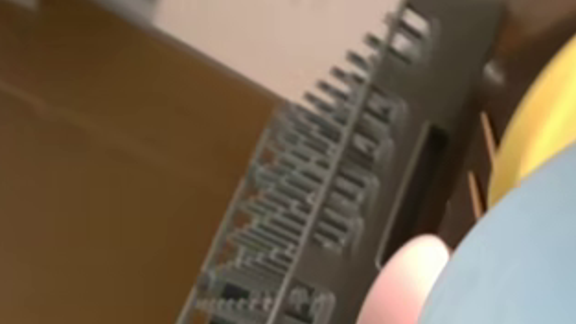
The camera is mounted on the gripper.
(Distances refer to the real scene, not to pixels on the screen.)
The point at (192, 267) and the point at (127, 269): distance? Close to 10.8 cm.
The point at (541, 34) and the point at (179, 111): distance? Close to 80.3 cm.
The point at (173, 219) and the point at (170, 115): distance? Close to 19.3 cm.
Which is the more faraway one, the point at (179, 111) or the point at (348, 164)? The point at (179, 111), I'd say.
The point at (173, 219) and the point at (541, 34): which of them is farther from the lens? Looks like the point at (173, 219).
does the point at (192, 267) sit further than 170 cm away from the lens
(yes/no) No.
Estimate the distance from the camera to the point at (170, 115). Maybe 116.5 cm.
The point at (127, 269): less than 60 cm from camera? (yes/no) No.
